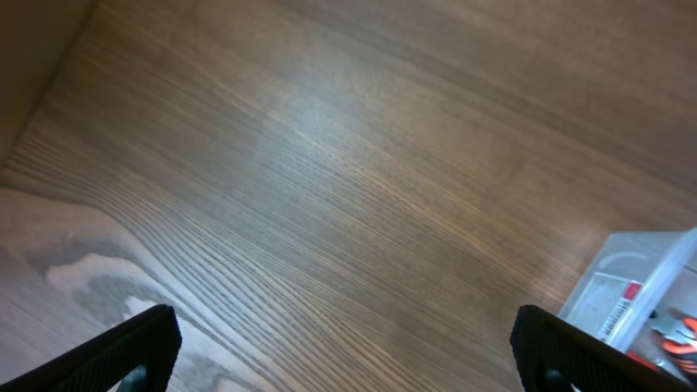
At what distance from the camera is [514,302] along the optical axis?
319 millimetres

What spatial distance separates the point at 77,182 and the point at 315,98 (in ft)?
0.91

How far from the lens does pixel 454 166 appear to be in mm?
330

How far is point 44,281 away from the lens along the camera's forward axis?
15.19 inches

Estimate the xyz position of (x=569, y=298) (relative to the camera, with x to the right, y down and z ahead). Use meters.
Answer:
(0.191, 0.088, 0.305)

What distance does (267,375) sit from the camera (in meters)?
0.35

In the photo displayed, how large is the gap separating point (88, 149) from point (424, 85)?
0.36 meters

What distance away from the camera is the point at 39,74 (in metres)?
0.38

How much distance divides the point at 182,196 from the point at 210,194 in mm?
32

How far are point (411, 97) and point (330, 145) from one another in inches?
3.54

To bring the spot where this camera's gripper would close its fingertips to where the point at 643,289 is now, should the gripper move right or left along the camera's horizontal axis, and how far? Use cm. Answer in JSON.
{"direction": "right", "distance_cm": 18.5}

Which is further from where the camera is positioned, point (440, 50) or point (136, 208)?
point (136, 208)

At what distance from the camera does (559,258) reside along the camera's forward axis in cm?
31.5

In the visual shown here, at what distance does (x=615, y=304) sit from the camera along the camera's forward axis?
233 millimetres

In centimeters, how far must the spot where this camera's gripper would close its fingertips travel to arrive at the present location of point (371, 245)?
24.4

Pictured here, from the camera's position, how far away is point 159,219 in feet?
1.21

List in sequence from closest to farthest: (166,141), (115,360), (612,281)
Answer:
(115,360) < (612,281) < (166,141)

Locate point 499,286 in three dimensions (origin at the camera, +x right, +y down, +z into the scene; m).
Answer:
(0.137, 0.082, 0.321)

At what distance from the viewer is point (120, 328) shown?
77mm

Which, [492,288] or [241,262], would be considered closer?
[492,288]

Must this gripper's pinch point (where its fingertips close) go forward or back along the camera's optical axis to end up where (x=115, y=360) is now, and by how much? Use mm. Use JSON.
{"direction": "back", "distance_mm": 24}

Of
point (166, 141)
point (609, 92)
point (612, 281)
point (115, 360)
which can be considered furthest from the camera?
point (166, 141)

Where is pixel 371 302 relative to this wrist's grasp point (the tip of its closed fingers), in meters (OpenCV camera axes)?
(0.023, 0.066, 0.241)

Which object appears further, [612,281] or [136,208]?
[136,208]

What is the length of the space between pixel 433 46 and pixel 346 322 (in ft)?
0.91

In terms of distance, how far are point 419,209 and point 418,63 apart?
140mm

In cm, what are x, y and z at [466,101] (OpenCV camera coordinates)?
(11.0, -9.0, 33.1)
